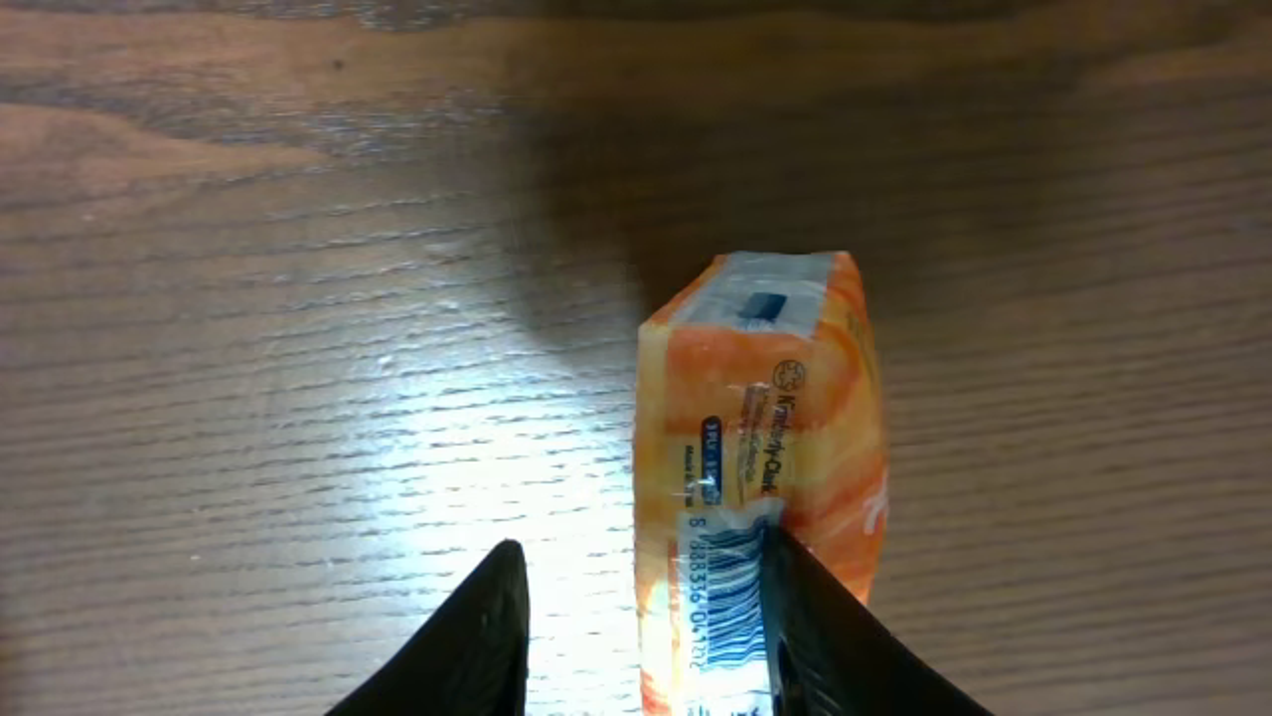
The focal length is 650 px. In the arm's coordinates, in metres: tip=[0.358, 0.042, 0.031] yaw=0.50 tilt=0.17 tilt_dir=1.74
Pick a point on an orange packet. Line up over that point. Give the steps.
Orange packet: at (762, 438)
Where the gripper would land: (628, 591)
Gap right in the image ≈ 0.018 m
Gap up in the image ≈ 0.025 m
Image right, in the arm's axes = (cos(yaw), sin(yaw)) = (cos(0.50), sin(0.50)) = (0.878, 0.479)
Image up, in the arm's axes = (-sin(yaw), cos(yaw)) = (-0.479, 0.878)
Move = gap right × image right + gap up × image up = 0.018 × (0.878, 0.479) + 0.025 × (-0.479, 0.878) = (0.004, 0.031) m
Goal = tip + move = (0.358, 0.042) + (0.004, 0.031) = (0.362, 0.073) m
Distance to move = √(0.004² + 0.031²) = 0.031 m
Lined up already (within 0.02 m)? 0.031 ≥ 0.02, so no
